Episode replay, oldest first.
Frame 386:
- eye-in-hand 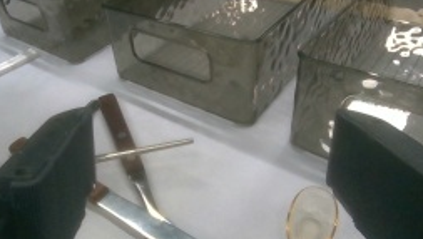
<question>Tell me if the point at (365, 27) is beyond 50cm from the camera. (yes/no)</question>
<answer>No.</answer>
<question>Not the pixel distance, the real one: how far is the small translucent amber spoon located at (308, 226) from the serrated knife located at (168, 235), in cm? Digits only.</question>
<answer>8.4</answer>
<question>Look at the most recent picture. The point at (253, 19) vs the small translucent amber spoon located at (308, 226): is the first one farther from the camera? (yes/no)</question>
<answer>Yes.</answer>
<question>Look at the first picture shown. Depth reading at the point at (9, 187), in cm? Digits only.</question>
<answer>6.3</answer>
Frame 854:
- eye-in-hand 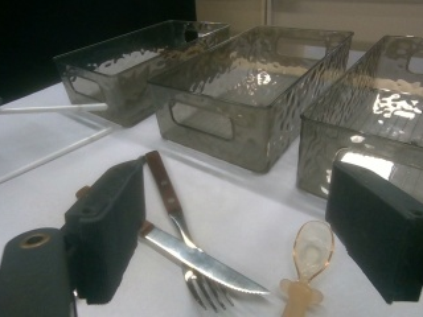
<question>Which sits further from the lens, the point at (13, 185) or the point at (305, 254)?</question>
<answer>point at (13, 185)</answer>
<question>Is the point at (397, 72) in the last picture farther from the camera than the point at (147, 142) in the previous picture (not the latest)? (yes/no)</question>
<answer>Yes.</answer>
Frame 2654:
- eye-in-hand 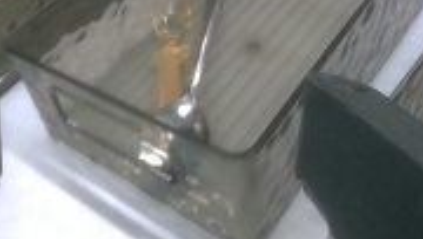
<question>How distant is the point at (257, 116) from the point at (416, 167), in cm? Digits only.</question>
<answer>23.5</answer>
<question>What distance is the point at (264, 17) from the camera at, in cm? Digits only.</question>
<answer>37.0</answer>
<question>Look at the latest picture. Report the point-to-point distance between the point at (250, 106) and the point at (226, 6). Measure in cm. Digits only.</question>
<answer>10.3</answer>
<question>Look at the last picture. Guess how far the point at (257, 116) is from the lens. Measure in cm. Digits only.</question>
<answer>31.1</answer>
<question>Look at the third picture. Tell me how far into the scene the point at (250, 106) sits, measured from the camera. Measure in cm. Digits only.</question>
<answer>31.6</answer>
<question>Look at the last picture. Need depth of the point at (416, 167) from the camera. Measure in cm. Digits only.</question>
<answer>7.5</answer>
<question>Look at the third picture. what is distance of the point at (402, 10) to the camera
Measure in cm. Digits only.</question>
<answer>31.6</answer>
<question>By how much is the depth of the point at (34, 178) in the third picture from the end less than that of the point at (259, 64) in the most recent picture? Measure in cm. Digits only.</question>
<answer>27.6</answer>
